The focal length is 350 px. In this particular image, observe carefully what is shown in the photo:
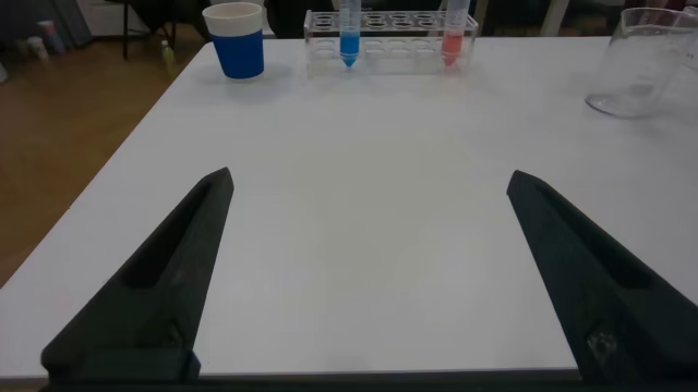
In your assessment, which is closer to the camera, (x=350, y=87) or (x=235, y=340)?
(x=235, y=340)

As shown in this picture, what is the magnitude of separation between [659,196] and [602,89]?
0.167 metres

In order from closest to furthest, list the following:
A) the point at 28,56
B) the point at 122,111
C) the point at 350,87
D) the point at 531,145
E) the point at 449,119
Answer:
1. the point at 531,145
2. the point at 449,119
3. the point at 350,87
4. the point at 122,111
5. the point at 28,56

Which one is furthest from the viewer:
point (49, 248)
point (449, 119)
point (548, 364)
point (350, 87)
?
point (350, 87)

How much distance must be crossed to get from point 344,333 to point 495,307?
0.104 meters

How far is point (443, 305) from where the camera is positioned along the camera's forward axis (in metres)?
0.240

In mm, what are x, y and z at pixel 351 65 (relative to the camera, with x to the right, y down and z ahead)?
(13, -189, 514)

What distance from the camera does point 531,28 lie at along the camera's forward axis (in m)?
2.965

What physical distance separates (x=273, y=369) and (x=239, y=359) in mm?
23

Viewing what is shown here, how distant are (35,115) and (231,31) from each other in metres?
2.080

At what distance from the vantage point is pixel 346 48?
19.47 inches

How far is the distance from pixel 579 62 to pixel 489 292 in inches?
19.72

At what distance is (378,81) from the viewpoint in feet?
1.666

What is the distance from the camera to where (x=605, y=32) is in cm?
276.1

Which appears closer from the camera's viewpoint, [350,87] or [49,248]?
[49,248]

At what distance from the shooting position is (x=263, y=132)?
15.99 inches

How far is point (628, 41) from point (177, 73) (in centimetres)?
237.3

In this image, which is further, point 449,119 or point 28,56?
point 28,56

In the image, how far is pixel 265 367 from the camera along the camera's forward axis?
210 mm

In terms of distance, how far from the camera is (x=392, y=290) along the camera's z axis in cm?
24.9

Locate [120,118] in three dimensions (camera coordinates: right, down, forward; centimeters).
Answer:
(-117.3, -40.5, 184.3)

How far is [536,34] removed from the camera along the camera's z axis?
2838mm

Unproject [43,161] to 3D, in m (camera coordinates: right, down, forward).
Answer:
(-1.352, -0.150, 1.572)
